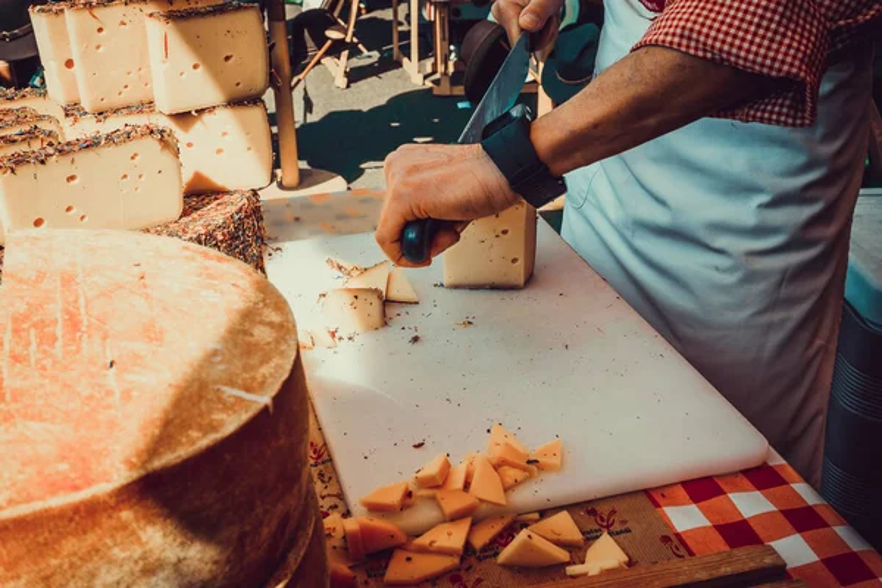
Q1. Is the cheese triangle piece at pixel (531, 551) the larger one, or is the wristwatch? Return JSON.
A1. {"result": "wristwatch"}

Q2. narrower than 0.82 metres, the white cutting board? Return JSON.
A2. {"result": true}

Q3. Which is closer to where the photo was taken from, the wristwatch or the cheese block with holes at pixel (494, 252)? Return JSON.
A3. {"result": "wristwatch"}

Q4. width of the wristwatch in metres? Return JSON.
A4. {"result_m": 0.04}

